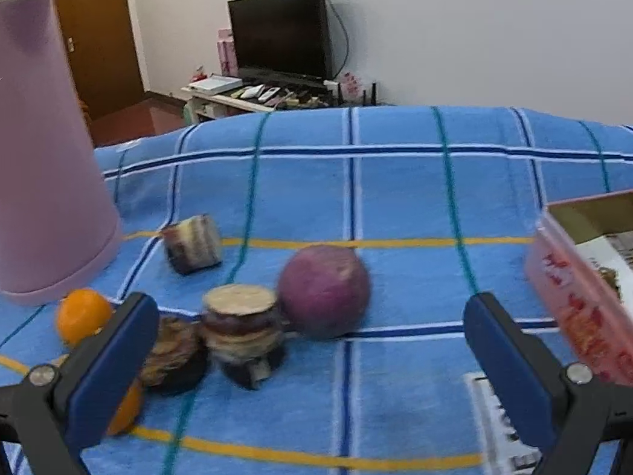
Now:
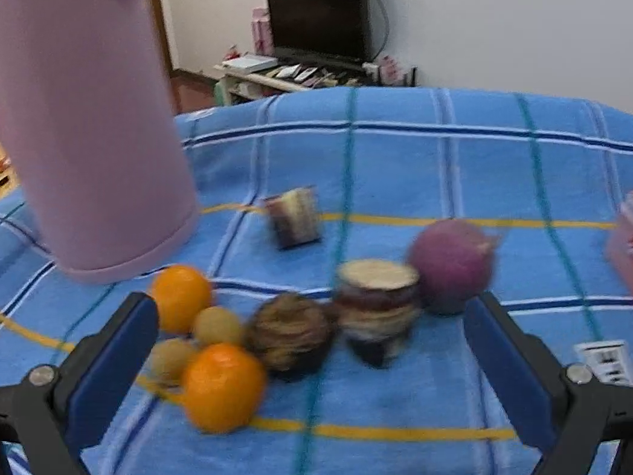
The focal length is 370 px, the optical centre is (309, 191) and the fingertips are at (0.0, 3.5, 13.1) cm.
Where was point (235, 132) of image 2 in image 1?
[155, 161]
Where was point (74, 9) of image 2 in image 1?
out of view
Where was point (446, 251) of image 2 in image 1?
[307, 277]
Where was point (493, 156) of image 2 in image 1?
[403, 174]
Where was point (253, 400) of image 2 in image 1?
[129, 410]
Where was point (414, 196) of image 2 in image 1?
[315, 219]
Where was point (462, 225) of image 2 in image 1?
[333, 250]
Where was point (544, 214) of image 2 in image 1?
[455, 231]
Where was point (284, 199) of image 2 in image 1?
[180, 227]
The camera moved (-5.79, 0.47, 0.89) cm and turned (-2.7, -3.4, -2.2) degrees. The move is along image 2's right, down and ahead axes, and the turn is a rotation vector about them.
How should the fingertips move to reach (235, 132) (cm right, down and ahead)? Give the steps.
Match in image 1: (155, 161)
Lens distortion: too large to triangulate
Depth ≈ 32.9 cm
Right of the camera ≈ -6.8 cm
Down from the camera ≈ -5.4 cm
Offset = (right, down, depth) − fingertips = (-6.8, -5.4, 32.9) − (0.0, 3.5, 13.1) = (-6.8, -8.9, 19.8) cm
Between the fingers? no
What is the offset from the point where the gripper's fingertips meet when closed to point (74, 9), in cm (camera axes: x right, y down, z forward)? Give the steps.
Match in image 1: out of view, so can't triangulate
Depth ≈ 15.5 cm
Right of the camera ≈ -12.9 cm
Down from the camera ≈ -10.0 cm
Offset = (right, down, depth) − fingertips = (-12.9, -10.0, 15.5) − (0.0, 3.5, 13.1) = (-12.9, -13.5, 2.4) cm
Between the fingers? no
